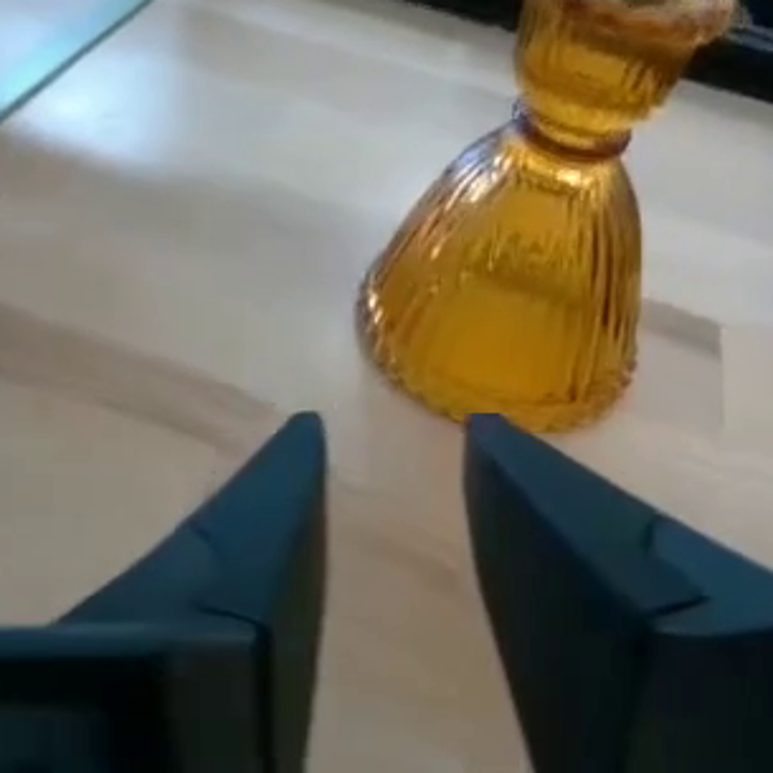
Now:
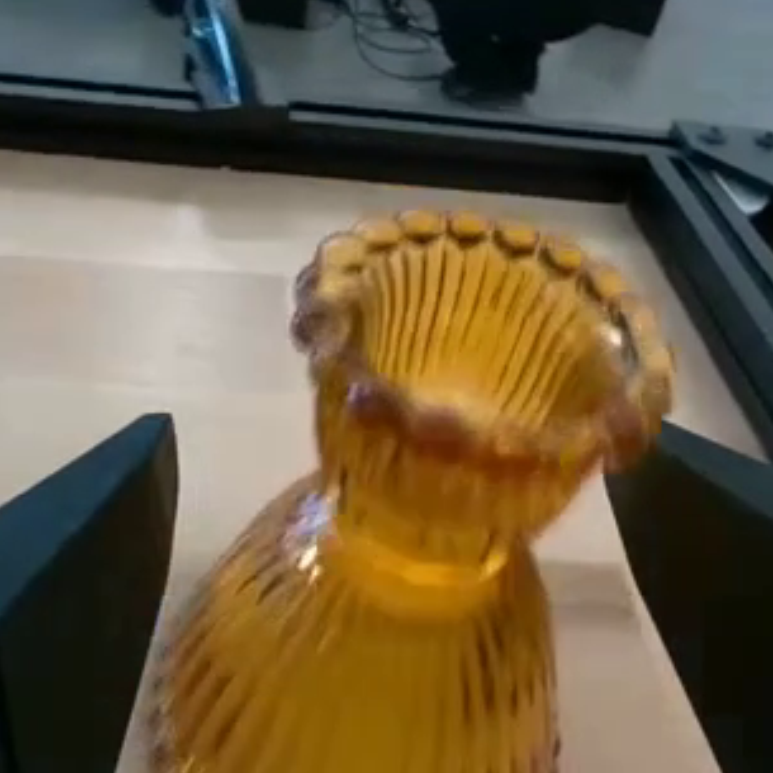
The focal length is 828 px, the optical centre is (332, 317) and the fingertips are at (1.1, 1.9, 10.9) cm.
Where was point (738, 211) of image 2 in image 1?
out of view
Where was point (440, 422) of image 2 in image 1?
out of view
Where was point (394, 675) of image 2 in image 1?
[536, 217]
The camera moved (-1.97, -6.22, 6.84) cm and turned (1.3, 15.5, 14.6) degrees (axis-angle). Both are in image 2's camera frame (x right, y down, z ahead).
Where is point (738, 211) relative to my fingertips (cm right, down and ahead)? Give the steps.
In image 1: out of view, so can't triangulate
Depth by eye ≈ 25.4 cm
Right of the camera ≈ 12.6 cm
Down from the camera ≈ -3.3 cm
From the fingertips = (right, down, depth) - fingertips = (12.6, -3.3, 25.4) - (1.1, 1.9, 10.9) = (11.5, -5.2, 14.5) cm
Between the fingers? no
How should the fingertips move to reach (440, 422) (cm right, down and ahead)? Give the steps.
In image 1: out of view, so can't triangulate
Depth by eye ≈ 7.2 cm
Right of the camera = (x - centre x) * depth / focal length = (440 - 332) * 7.2 / 828 = 0.9 cm
Down from the camera = (y - centre y) * depth / focal length = (422 - 317) * 7.2 / 828 = 0.9 cm
From the fingertips = (right, down, depth) - fingertips = (0.9, 0.9, 7.2) - (1.1, 1.9, 10.9) = (-0.2, -1.0, -3.7) cm
Between the fingers? no
